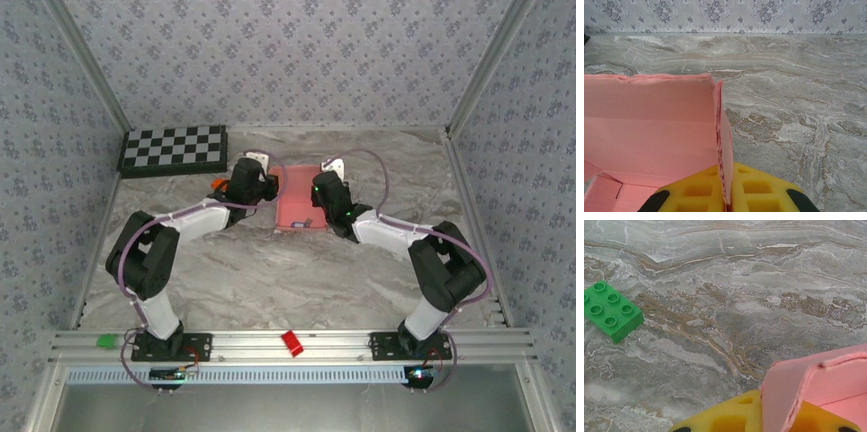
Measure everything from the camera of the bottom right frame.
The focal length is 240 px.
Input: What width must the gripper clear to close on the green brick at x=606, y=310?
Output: 0.032 meters
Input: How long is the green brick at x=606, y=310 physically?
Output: 0.051 meters
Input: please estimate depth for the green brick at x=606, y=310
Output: 0.196 meters
